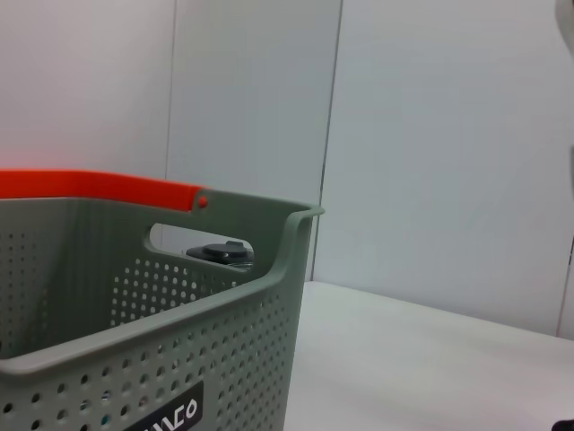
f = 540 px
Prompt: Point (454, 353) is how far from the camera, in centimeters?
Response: 67.0 centimeters

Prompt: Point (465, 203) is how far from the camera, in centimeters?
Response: 84.2 centimeters

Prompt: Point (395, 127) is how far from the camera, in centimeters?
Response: 87.2 centimeters

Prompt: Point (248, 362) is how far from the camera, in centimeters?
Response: 32.5 centimeters

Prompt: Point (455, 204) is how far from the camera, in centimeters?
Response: 84.9 centimeters

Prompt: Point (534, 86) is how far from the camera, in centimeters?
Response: 79.1 centimeters

